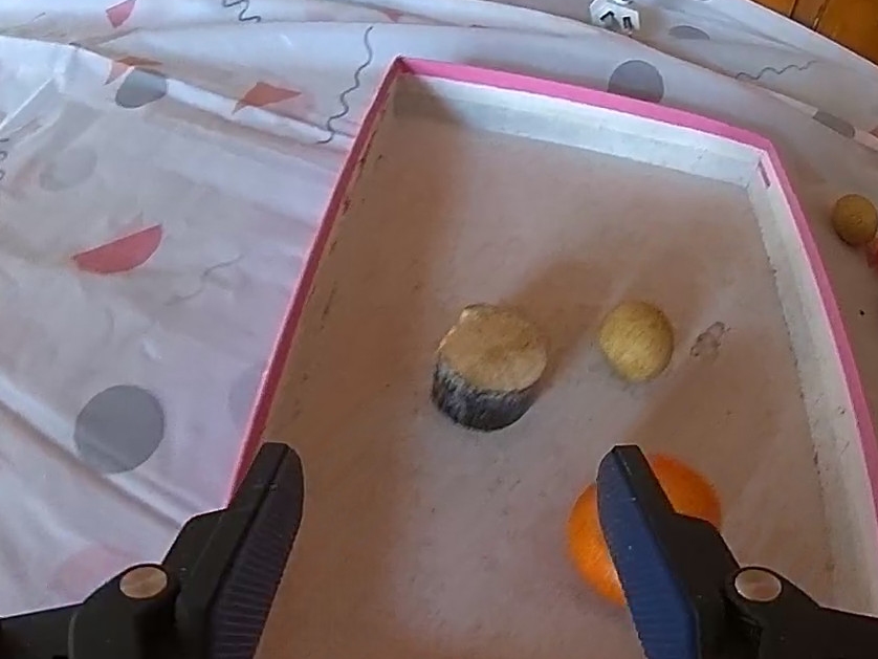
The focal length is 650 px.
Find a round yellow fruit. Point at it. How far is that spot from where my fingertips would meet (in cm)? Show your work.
Where the fingertips would meet: at (446, 453), depth: about 13.1 cm
Round yellow fruit: at (636, 334), depth: about 19.9 cm
Ahead = object depth - fingertip depth = 19.9 - 13.1 = 6.8 cm
Right of the fingertips: about 6.0 cm
Down from the fingertips: about -1.9 cm
Total distance = sqrt(ahead^2 + right^2 + down^2) = sqrt(6.8^2 + 6.0^2 + (-1.9)^2) = 9.3 cm
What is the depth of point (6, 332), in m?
0.194
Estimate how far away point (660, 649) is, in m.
0.075
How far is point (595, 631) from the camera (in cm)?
15.5
